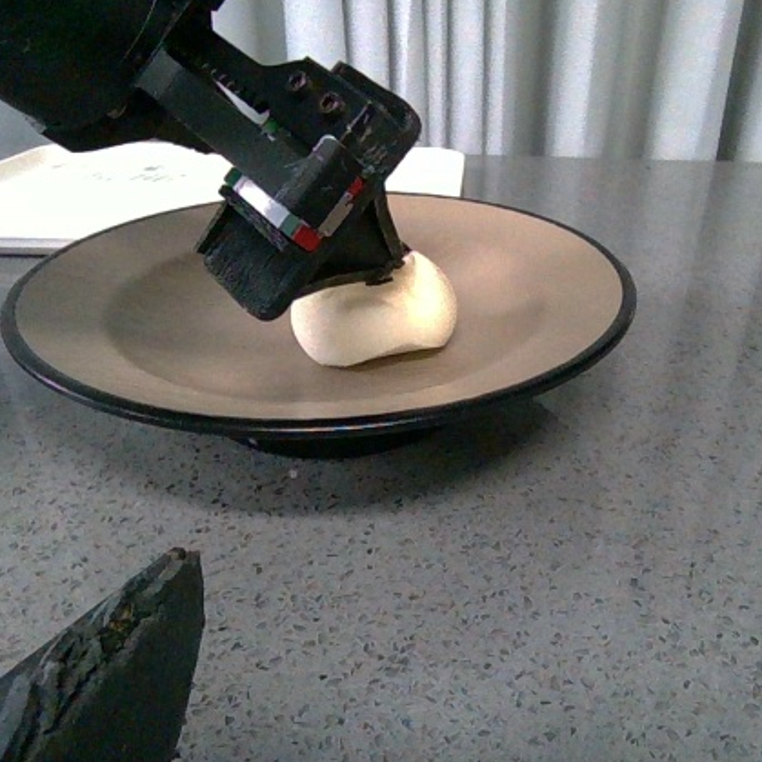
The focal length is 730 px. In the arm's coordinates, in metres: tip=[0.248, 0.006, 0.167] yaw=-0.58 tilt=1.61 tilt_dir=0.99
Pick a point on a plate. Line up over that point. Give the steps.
Plate: pixel (120, 322)
Going straight down, the gripper lands: below the image
Error right in the image ≈ -0.118 m
Error up in the image ≈ 0.168 m
Image right, in the arm's axes = (cos(yaw), sin(yaw)) = (cos(-0.58), sin(-0.58)) = (0.836, -0.548)
Image up, in the arm's axes = (-sin(yaw), cos(yaw)) = (0.548, 0.836)
Move = error right × image right + error up × image up = -0.118 × (0.836, -0.548) + 0.168 × (0.548, 0.836) = (-0.007, 0.205) m
Target = tip + move = (0.248, 0.006) + (-0.007, 0.205) = (0.241, 0.211) m
Length of the move = √((-0.007)² + 0.205²) = 0.205 m
Lined up to begin with (within 0.02 m)? 0.205 ≥ 0.02, so no
